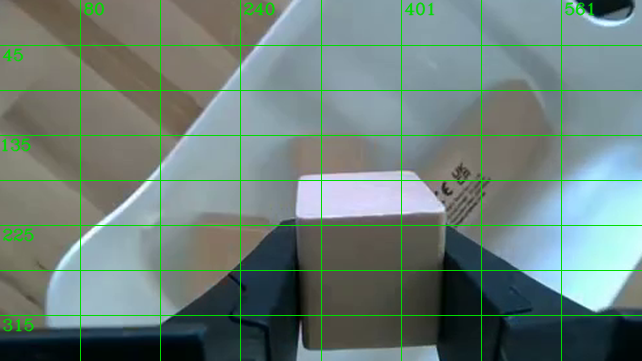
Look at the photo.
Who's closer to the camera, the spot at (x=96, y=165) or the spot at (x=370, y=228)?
the spot at (x=370, y=228)
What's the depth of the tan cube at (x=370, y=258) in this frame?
roughly 8.4 cm
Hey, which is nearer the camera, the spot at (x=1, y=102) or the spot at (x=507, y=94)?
the spot at (x=1, y=102)
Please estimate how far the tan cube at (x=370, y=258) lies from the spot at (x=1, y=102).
roughly 17.5 cm
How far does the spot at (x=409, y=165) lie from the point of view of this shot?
roughly 20.3 cm
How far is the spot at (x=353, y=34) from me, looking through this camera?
roughly 19.4 cm
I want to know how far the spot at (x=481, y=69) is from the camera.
roughly 20.6 cm
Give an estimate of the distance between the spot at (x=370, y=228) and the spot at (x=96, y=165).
roughly 14.6 cm
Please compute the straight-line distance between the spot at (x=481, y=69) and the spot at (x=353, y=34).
roughly 6.6 cm
